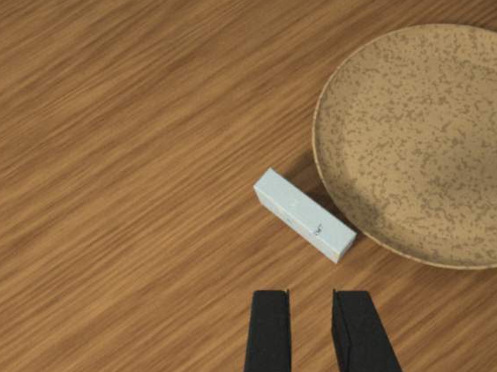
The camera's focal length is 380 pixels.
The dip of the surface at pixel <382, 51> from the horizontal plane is 26 deg.
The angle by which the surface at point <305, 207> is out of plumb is 90 deg.
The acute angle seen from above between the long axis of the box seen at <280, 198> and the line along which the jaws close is 41 deg.
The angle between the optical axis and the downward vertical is 22 deg.
